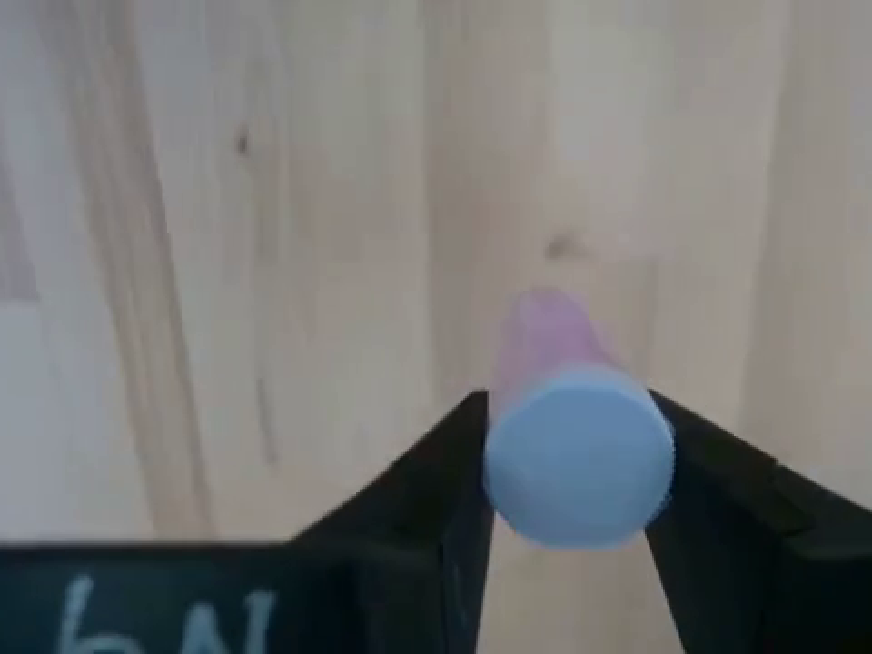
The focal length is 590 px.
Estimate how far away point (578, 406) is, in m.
0.080
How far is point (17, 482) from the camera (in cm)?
22.9
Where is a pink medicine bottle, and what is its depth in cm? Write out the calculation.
Position in the image: (560, 391)
Opposite edges: (489, 413), (670, 426)
Span in pixels = sqrt((670 - 489)^2 + (426 - 413)^2) = 181 px
Real span ≈ 2.5 cm
Depth = focal length * real span / span in pixels = 590 * 2.5 / 181 = 8.1 cm
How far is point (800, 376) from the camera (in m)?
0.277
